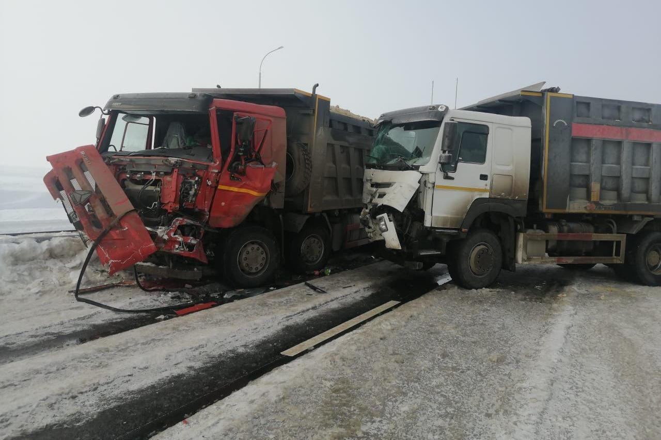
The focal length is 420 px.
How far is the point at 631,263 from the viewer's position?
769cm

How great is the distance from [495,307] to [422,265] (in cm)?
144

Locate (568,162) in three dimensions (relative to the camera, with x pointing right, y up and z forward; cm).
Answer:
(391, 95, 698)

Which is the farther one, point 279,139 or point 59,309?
point 279,139

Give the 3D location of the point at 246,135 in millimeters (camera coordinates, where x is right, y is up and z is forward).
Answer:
(-1220, 1224, 6141)

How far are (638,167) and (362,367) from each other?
21.0 ft

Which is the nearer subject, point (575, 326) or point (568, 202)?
point (575, 326)

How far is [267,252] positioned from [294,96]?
9.30 feet

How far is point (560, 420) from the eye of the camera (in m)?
3.14

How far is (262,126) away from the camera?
6.75m

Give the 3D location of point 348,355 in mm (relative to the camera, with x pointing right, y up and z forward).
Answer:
(180, -1327, 4168)

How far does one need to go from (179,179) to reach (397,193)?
313 centimetres

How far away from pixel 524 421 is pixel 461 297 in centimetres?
341

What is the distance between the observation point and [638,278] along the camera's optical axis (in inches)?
303

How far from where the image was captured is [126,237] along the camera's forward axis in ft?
17.8

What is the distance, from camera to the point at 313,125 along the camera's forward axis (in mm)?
7727

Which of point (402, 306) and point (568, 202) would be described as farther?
point (568, 202)

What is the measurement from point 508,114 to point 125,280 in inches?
279

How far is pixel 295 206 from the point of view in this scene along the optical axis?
7.80 metres

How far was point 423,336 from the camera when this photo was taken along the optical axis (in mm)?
4770

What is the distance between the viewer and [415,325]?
5.13 m
